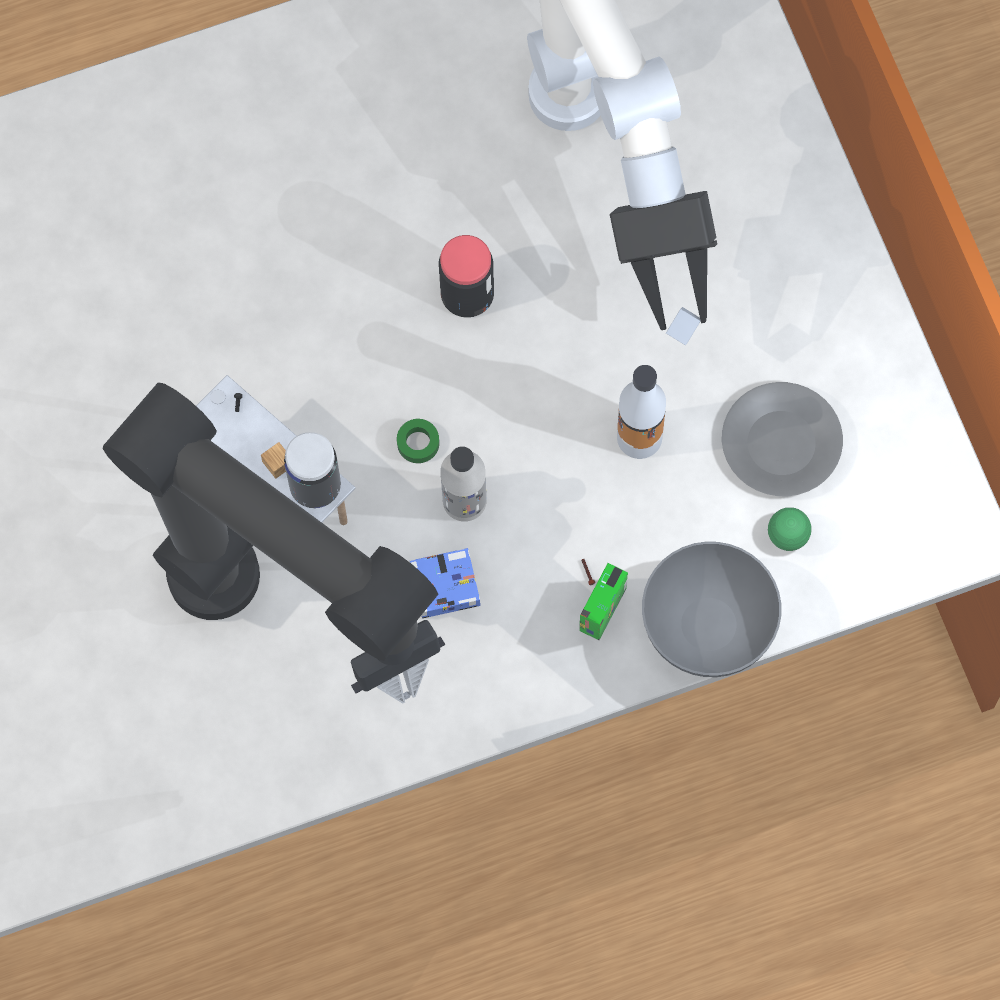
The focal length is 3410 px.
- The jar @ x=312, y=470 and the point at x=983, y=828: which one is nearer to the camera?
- The jar @ x=312, y=470.
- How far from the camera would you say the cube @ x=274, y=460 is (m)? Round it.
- 4.3 m.
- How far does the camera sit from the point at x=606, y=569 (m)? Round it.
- 4.4 m.
